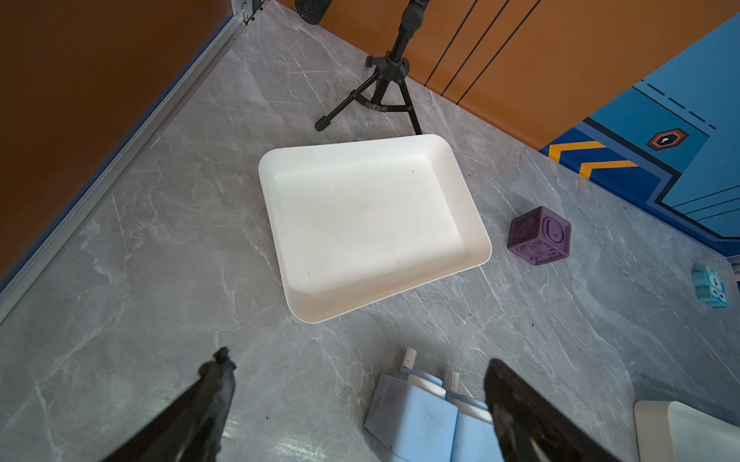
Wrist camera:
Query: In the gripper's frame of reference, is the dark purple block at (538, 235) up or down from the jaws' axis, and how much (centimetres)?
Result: Go 8.7 centimetres down.
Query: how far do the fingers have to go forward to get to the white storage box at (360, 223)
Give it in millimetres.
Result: I'd say 248 millimetres.
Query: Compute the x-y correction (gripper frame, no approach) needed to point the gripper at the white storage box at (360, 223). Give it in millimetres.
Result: You'd move 3 millimetres left and 64 millimetres down.
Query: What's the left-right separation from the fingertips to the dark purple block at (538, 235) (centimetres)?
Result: It's 24.8 centimetres right.
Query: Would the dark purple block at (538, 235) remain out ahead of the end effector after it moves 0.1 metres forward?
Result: Yes.
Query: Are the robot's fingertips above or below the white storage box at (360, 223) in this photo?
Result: The robot's fingertips appear below the white storage box at (360, 223) in the photo.
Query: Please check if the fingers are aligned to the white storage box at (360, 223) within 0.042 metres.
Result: No.
